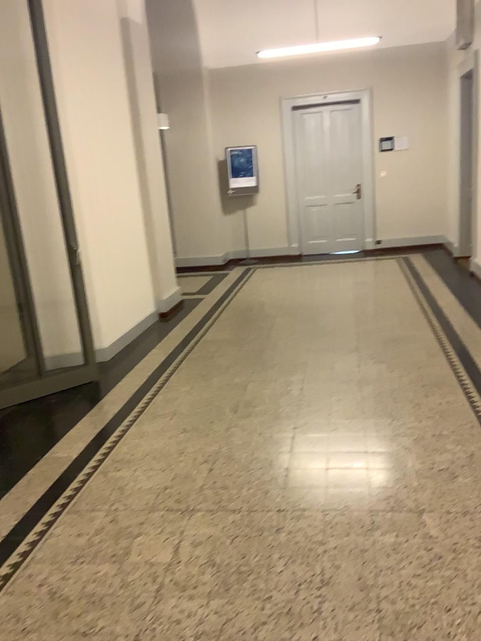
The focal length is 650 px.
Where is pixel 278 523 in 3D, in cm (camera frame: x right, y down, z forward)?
(16, 88, 279)

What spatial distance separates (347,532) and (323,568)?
27 cm

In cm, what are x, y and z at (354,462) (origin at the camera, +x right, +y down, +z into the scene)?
(58, 73, 330)

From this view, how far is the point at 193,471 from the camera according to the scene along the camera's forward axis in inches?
132

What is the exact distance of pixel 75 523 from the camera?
2.95 metres

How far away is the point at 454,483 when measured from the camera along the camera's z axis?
117 inches

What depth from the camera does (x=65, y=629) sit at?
2247 mm

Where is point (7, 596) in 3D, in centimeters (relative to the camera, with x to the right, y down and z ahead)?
(-89, 106, 247)

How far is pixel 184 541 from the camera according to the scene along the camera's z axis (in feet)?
8.92

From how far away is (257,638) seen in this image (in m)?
2.12

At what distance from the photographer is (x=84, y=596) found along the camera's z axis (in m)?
2.42

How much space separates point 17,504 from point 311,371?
2.34 meters

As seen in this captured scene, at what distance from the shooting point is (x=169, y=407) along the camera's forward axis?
427cm

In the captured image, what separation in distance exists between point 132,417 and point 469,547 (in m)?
2.32

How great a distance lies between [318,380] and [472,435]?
131 cm

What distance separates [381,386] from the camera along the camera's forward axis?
4353mm
